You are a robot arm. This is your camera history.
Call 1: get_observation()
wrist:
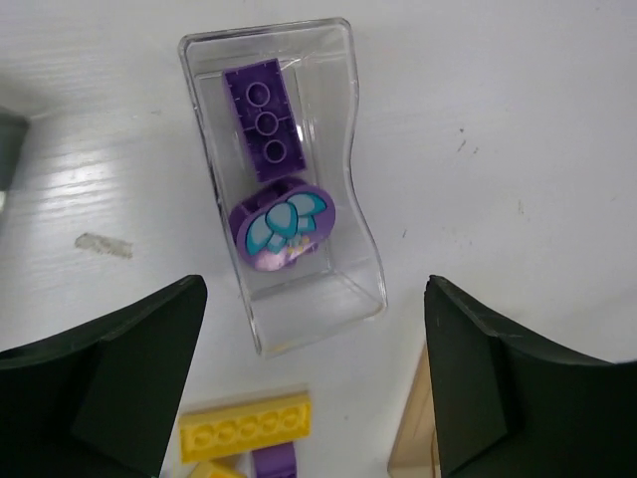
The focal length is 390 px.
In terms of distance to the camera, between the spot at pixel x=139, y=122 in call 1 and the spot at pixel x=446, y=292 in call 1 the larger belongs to the spot at pixel x=139, y=122 in call 1.
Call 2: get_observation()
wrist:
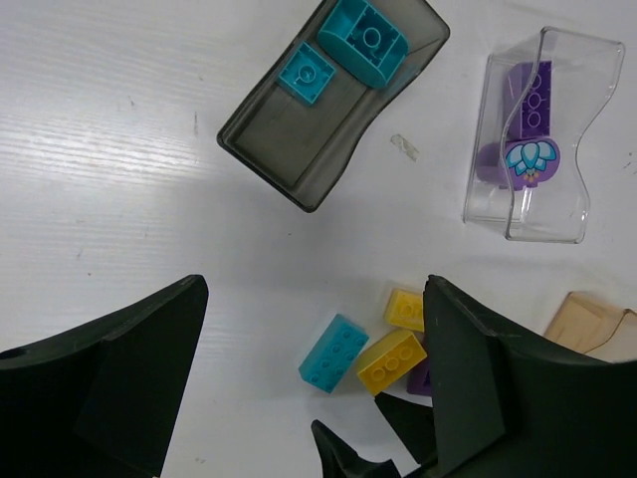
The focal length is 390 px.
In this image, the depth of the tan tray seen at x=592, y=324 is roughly 43.9 cm.
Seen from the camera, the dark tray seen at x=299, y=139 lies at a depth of 31.7 cm.
